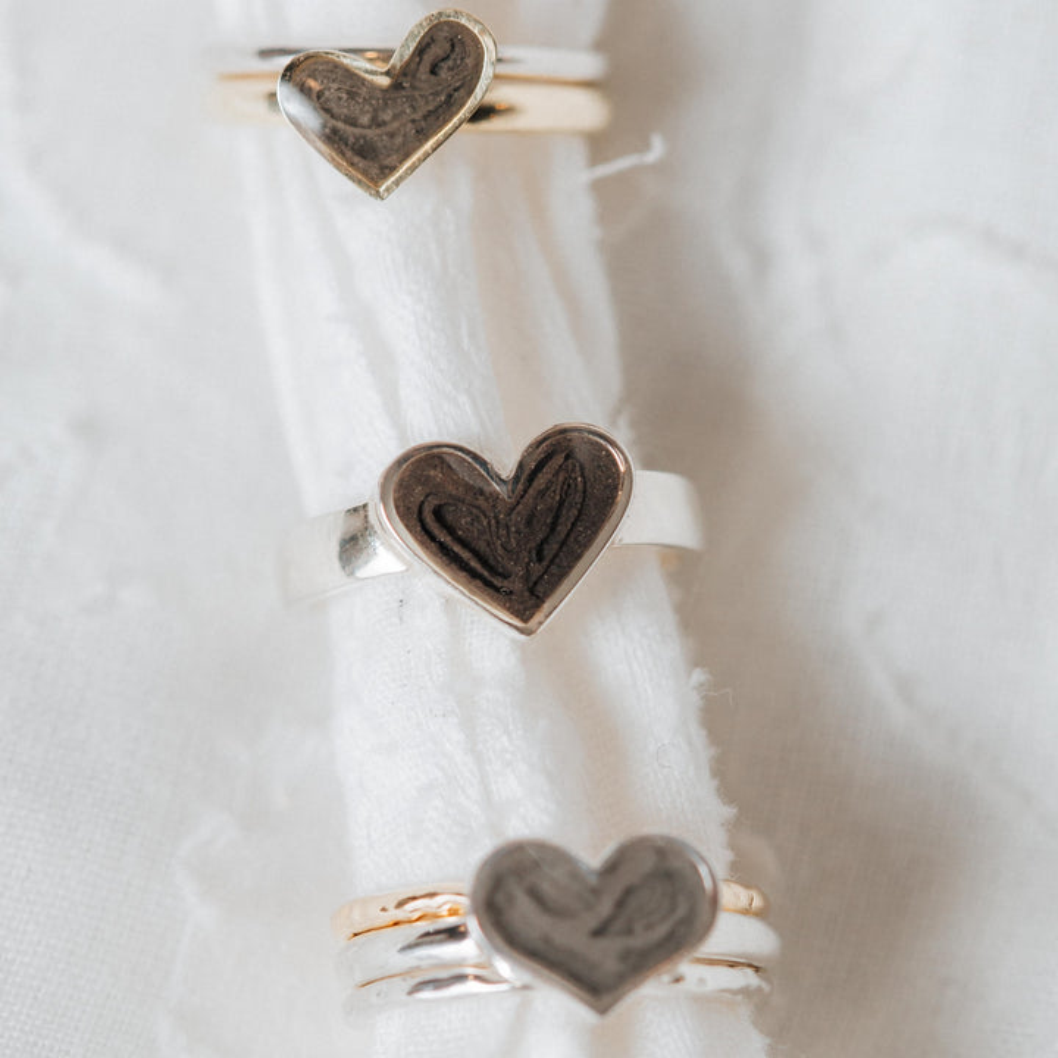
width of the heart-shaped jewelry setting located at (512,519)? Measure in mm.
12 mm
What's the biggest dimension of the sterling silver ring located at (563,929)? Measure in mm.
19 mm
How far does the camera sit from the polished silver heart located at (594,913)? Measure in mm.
99 mm
